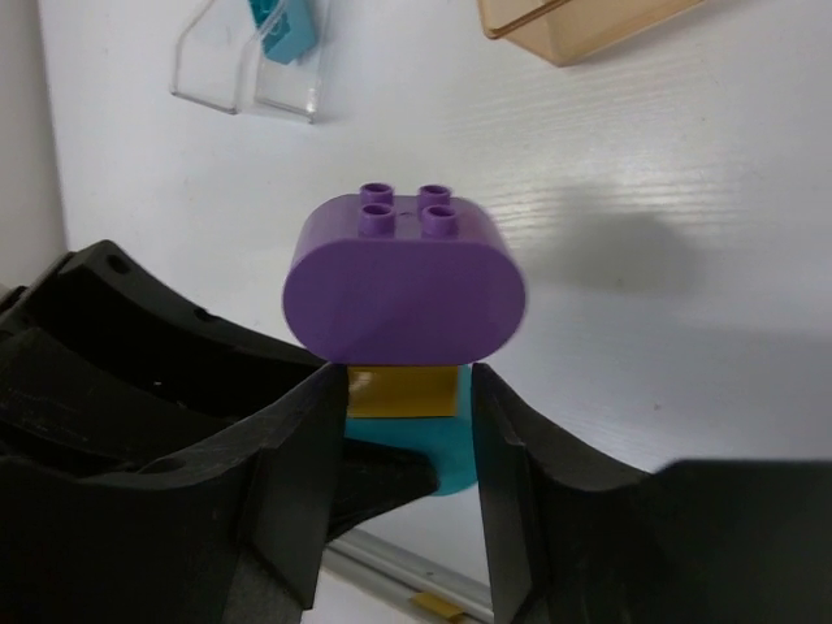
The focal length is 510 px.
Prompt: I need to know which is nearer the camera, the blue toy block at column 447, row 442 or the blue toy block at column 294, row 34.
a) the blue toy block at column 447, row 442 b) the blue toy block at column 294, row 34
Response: a)

